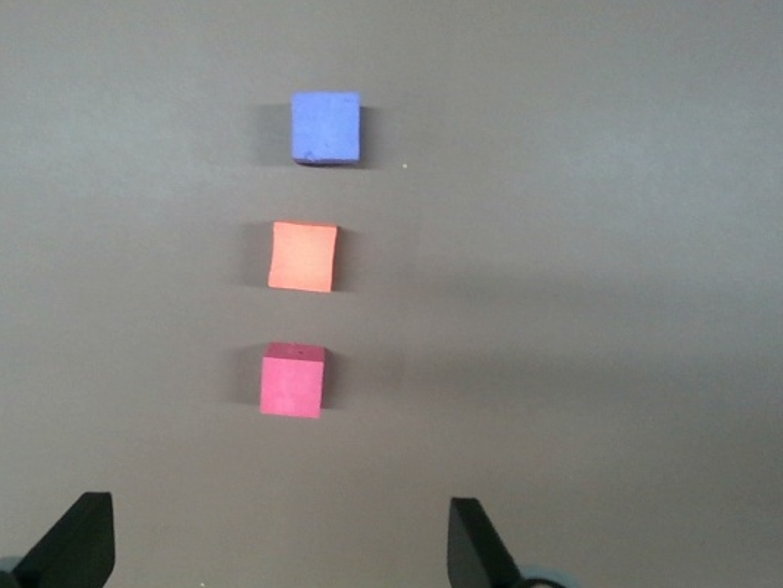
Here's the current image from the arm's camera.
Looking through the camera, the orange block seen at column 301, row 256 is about 54.1 cm away.
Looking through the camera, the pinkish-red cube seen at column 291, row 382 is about 56.4 cm away.
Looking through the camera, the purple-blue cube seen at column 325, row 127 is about 51.6 cm away.
